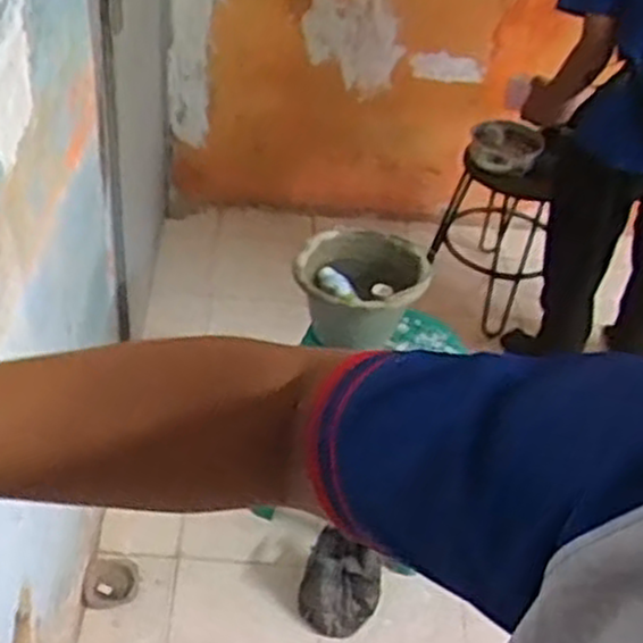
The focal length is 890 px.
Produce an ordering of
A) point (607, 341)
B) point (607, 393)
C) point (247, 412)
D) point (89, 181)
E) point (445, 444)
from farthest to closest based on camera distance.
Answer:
point (607, 341)
point (89, 181)
point (247, 412)
point (445, 444)
point (607, 393)

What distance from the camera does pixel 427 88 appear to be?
272.5 centimetres

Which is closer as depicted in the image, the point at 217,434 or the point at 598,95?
the point at 217,434

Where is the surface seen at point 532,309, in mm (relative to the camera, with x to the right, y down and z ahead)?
(594, -32, 2557)

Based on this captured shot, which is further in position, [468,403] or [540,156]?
[540,156]

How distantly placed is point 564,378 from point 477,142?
84.02 inches

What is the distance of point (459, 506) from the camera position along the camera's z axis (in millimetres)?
371

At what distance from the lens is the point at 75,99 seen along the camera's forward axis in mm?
1547

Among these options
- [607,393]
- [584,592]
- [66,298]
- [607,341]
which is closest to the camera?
[584,592]

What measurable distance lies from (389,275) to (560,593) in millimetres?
1549

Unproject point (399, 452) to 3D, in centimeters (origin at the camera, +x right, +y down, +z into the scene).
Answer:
(3.4, 5.7, 38.6)

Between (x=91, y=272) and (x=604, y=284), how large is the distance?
1.43 metres

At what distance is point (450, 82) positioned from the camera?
2.71 meters

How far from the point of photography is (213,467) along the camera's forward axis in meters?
0.44

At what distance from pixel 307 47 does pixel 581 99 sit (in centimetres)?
97.9

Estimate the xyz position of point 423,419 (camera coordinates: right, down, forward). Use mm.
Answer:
(44, 42, 386)

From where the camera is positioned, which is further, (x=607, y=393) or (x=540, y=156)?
(x=540, y=156)

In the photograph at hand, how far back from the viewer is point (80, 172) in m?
1.61

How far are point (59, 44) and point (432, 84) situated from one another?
4.983 ft

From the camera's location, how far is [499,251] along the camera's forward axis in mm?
2916

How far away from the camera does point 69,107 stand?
151.5cm

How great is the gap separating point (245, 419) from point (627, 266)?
2.15 metres

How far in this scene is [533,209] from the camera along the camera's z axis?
2.65 m
